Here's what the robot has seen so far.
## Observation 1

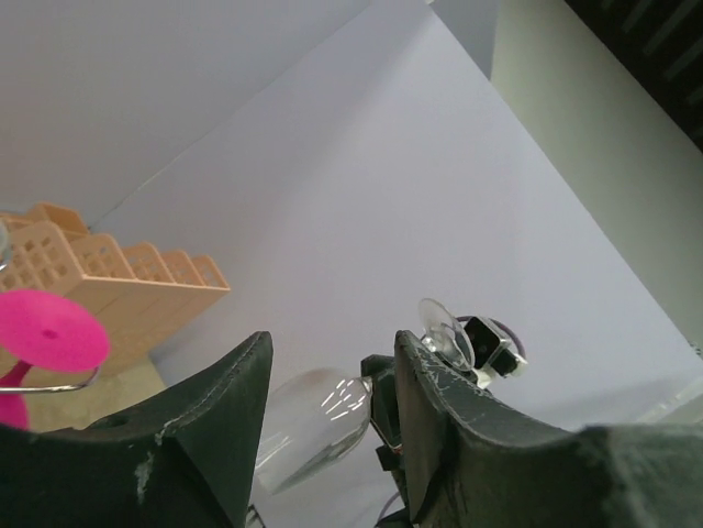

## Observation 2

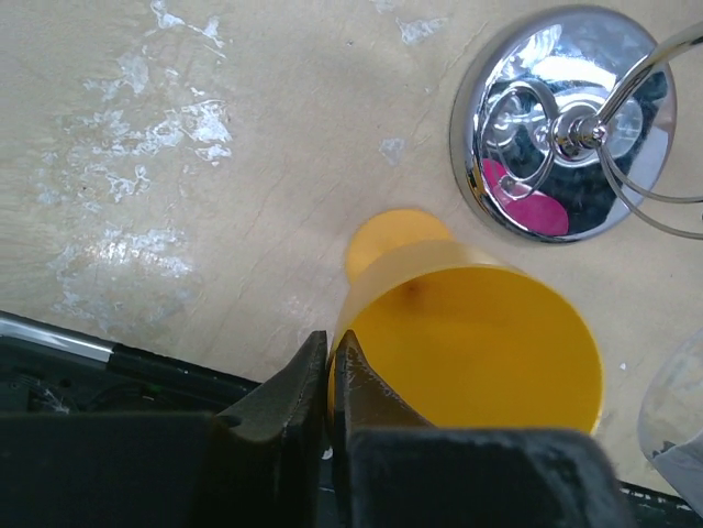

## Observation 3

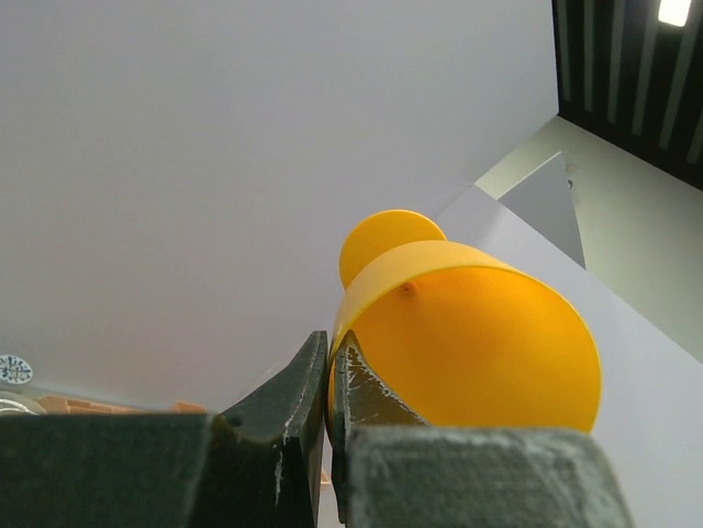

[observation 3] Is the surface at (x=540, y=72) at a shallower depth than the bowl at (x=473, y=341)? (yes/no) No.
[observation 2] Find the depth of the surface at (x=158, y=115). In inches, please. 9.6
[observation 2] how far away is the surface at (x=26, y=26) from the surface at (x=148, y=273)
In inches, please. 5.7
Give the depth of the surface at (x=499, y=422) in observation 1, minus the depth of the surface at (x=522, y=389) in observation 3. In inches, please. -3.3
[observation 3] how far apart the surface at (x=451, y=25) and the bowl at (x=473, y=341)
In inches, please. 28.9
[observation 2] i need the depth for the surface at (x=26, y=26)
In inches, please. 8.8
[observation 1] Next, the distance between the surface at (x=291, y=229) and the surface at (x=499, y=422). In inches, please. 34.4
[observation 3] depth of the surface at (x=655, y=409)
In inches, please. 29.5
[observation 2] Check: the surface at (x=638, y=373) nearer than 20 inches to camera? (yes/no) Yes.
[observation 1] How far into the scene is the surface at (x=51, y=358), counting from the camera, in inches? 10.3
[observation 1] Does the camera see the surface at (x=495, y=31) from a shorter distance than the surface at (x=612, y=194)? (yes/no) Yes.
